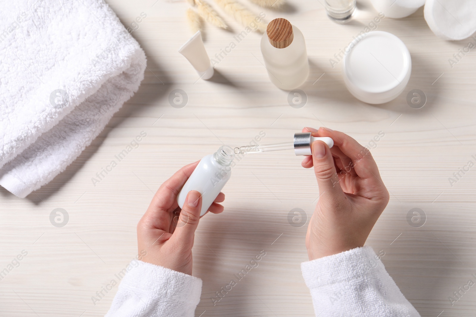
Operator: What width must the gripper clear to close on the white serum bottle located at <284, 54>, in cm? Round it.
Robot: Maybe 5 cm.
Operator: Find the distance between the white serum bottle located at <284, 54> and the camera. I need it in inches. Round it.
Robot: Roughly 19 in.
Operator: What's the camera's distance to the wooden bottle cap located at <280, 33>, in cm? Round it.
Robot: Estimated at 45 cm.
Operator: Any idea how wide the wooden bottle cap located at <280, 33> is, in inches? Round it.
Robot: Looks like 1 in.
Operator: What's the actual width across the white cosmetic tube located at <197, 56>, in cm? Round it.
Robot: About 2 cm across.
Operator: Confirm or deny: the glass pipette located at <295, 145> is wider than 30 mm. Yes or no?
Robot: No.
